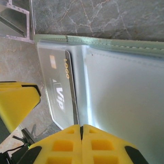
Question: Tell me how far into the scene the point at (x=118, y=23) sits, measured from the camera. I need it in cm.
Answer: 6.8 cm

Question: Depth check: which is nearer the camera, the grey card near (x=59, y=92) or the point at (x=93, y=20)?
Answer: the point at (x=93, y=20)

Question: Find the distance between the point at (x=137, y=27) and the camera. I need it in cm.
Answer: 6.2 cm

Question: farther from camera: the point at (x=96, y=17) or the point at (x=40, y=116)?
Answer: the point at (x=40, y=116)

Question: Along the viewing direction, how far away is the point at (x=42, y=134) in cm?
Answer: 29.6 cm

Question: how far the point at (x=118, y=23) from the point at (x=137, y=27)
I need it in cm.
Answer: 1.1 cm

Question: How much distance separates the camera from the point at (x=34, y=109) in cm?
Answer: 26.6 cm

